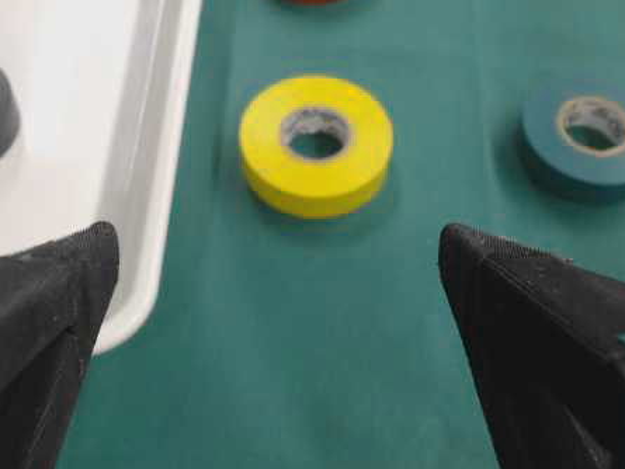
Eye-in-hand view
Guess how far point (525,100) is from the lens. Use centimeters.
It's roughly 48.0 cm from the lens.
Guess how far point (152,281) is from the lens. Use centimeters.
It's roughly 36.6 cm from the lens.
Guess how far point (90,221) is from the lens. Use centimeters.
It's roughly 42.4 cm from the lens.
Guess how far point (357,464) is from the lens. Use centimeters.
It's roughly 37.1 cm from the lens.
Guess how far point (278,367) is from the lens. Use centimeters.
It's roughly 39.2 cm from the lens.
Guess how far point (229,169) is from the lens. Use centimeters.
It's roughly 44.6 cm from the lens.
